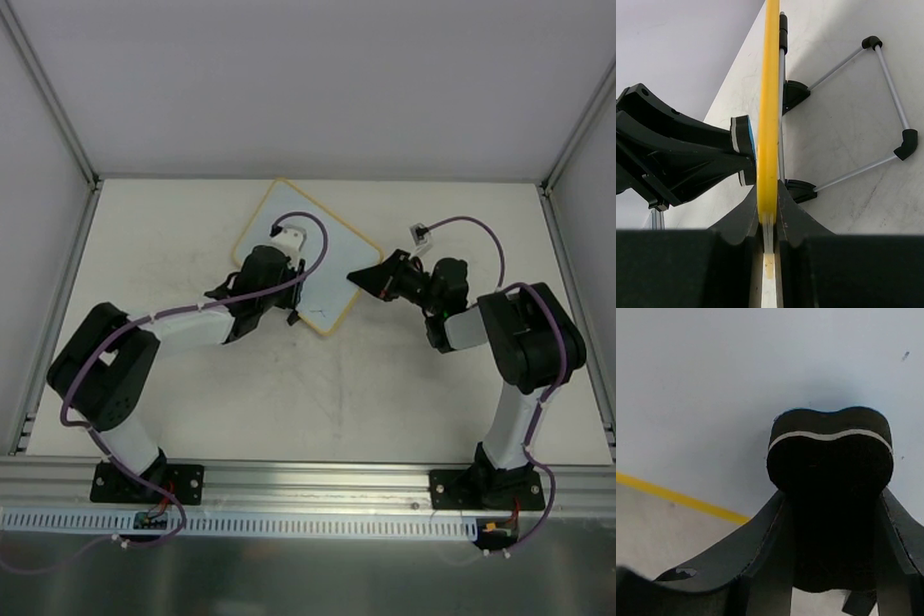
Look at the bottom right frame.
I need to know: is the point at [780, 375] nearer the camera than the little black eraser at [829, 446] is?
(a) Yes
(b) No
b

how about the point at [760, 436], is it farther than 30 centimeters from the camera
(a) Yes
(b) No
b

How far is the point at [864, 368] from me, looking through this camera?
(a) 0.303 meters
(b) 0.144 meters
b

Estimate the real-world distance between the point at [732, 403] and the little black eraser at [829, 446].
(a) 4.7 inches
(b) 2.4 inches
b

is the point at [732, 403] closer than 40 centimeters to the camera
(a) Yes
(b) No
a

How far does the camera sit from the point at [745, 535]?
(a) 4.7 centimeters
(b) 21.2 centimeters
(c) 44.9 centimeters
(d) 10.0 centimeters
d

